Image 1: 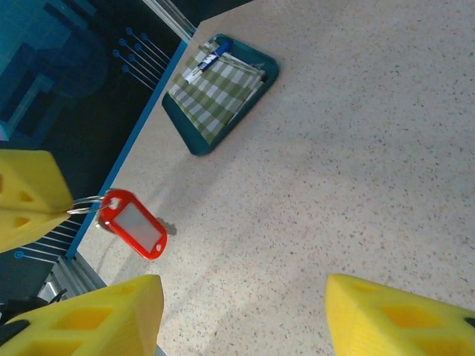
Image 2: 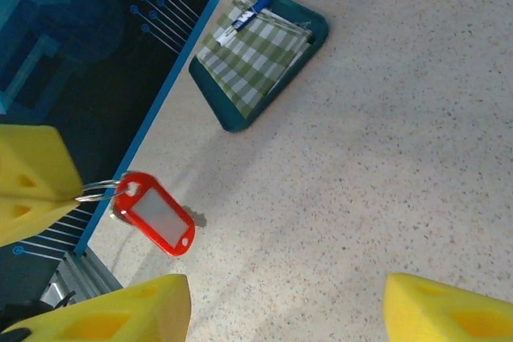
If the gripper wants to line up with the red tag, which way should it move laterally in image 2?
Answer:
left
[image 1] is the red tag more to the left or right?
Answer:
left
